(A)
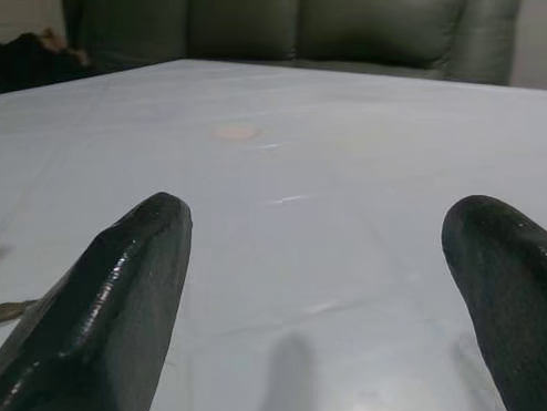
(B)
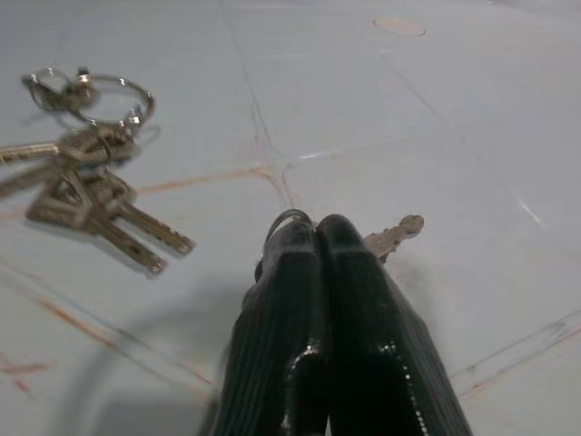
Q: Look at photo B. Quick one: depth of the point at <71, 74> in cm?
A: It's about 20.1 cm away.
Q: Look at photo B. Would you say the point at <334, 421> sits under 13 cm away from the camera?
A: yes
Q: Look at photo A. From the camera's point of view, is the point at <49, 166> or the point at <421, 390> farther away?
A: The point at <49, 166> is farther.
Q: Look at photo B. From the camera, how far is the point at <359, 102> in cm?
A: Close to 22.6 cm.
